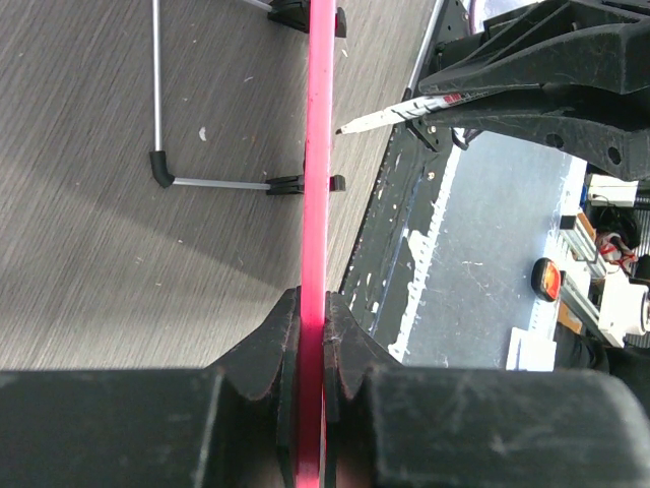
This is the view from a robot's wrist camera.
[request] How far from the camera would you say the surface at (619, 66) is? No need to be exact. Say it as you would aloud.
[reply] fifteen centimetres
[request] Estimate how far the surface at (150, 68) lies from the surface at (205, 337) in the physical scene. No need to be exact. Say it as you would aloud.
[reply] twenty centimetres
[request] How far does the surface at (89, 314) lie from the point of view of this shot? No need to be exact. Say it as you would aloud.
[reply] twenty-eight centimetres
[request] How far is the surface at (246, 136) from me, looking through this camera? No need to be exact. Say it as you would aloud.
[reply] thirty-six centimetres
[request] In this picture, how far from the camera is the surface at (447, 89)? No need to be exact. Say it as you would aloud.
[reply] twenty-three centimetres
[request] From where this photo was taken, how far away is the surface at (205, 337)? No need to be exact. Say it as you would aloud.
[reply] thirty-four centimetres
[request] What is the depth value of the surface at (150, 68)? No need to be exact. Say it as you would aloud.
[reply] thirty centimetres
